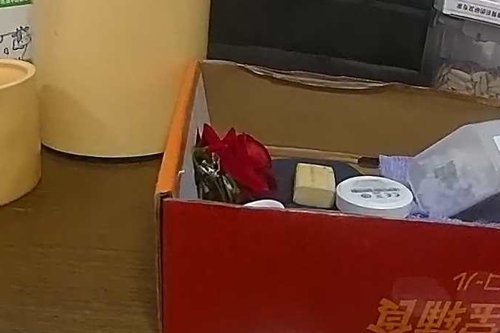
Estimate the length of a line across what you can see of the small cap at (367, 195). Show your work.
True size ≈ 4.0 cm
Endpoints: (335, 191), (413, 201)
Size in the image = sqrt((413 - 335)^2 + (201 - 191)^2) = 79 px
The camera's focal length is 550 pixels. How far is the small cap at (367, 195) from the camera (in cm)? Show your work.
Distance from the camera = focal length * true size / size in the image = 550 * 4.0 / 79 = 27.8 cm
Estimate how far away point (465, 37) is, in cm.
46.1
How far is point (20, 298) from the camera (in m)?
0.246
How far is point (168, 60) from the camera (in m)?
0.370
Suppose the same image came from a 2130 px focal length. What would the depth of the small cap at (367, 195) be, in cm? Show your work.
Distance from the camera = focal length * true size / size in the image = 2130 * 4.0 / 79 = 107.8 cm
